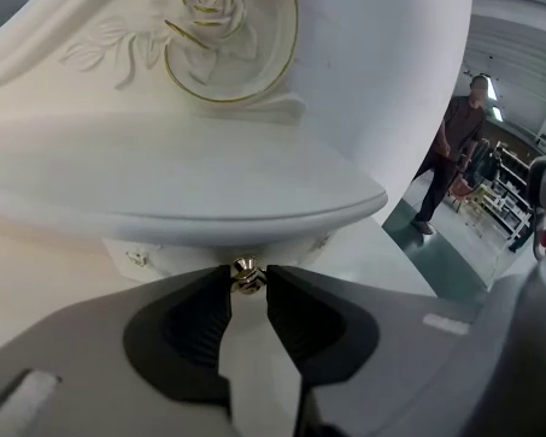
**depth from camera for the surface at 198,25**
75 millimeters.

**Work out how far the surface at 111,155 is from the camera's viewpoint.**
72 millimeters.

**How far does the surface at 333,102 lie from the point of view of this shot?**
239 millimeters.

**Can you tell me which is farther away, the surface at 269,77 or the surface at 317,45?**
The surface at 317,45.

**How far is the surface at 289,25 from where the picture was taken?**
104 millimeters.

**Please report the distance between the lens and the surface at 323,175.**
114 millimeters.

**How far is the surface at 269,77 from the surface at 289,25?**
52 millimeters.

